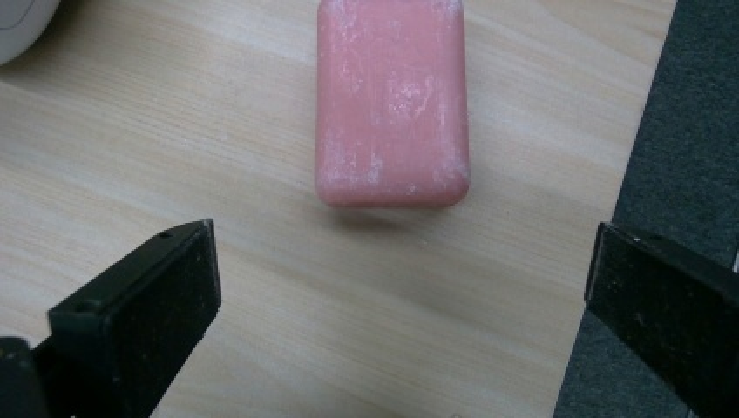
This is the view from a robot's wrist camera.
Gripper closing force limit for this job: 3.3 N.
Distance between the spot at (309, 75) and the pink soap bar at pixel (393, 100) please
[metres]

Roughly 0.051 m

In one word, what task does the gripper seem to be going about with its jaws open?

grasping

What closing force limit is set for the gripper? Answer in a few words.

3.3 N

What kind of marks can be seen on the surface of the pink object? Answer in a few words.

whitish scuffs and smudges

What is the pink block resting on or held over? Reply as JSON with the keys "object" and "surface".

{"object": "pink block", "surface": "pale wood-grain table"}

